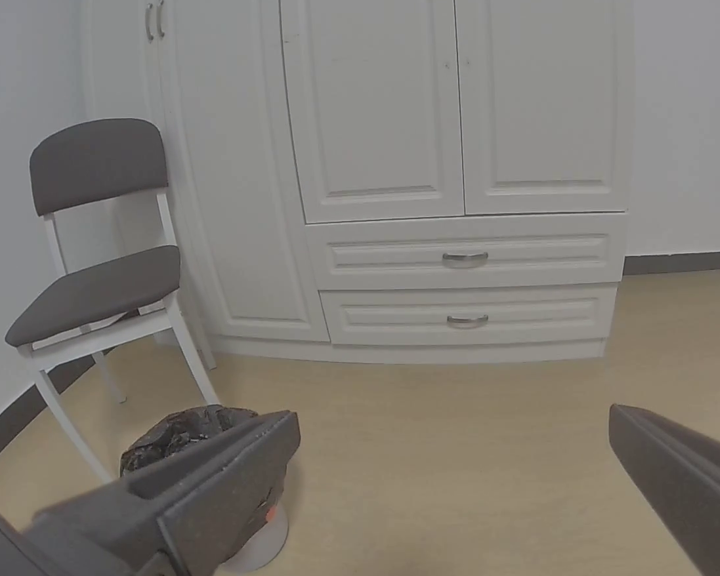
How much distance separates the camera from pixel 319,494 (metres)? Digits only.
0.674
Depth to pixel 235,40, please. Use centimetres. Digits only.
70.4
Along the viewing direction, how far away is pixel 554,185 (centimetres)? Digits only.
65.0
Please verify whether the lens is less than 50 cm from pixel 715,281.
no
